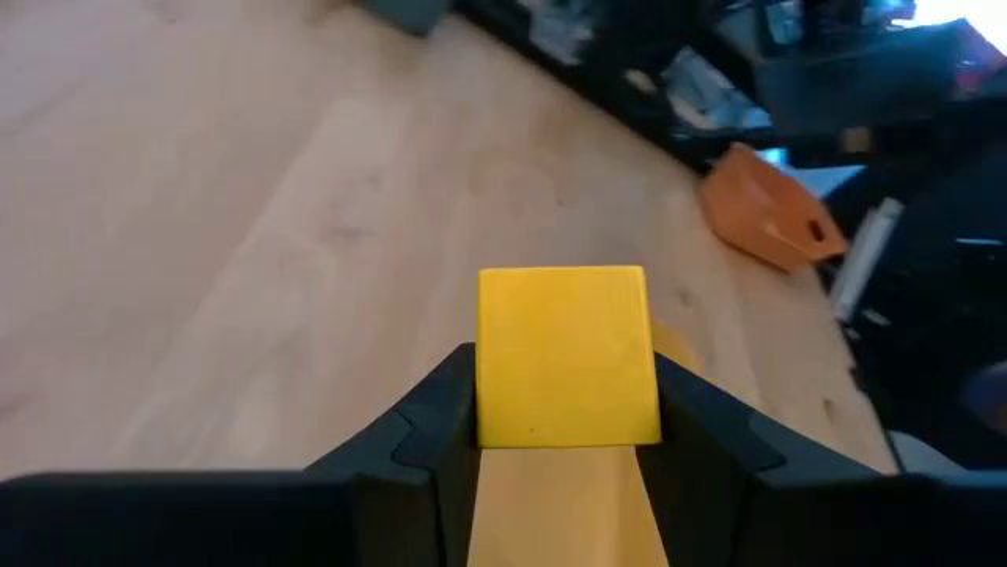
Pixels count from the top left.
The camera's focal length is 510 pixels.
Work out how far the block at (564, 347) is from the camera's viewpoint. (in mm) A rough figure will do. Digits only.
87

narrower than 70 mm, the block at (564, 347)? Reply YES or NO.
YES

